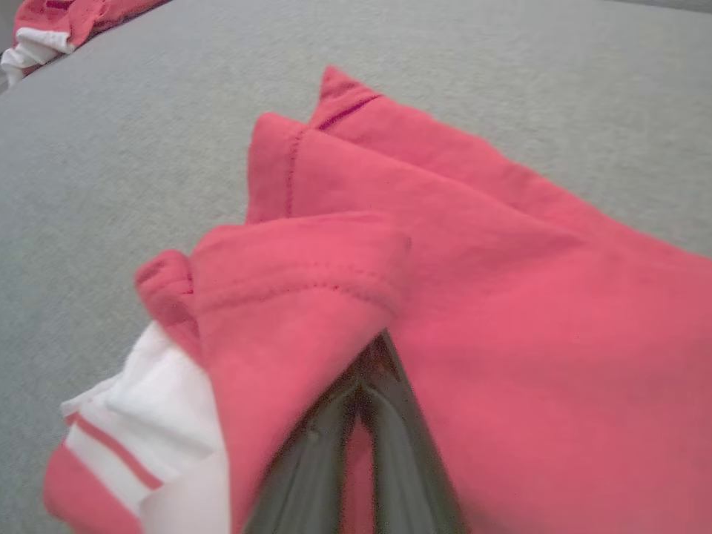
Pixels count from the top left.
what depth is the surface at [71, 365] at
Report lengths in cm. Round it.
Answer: 15 centimeters.
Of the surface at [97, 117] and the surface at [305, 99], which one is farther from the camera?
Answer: The surface at [97, 117].
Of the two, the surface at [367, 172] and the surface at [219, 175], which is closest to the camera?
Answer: The surface at [367, 172].
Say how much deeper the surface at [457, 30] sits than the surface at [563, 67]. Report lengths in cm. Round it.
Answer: 5 centimeters.
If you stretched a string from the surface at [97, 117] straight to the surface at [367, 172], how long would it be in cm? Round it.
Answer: 25 centimeters.
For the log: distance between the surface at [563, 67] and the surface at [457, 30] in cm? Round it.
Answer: 8 centimeters.
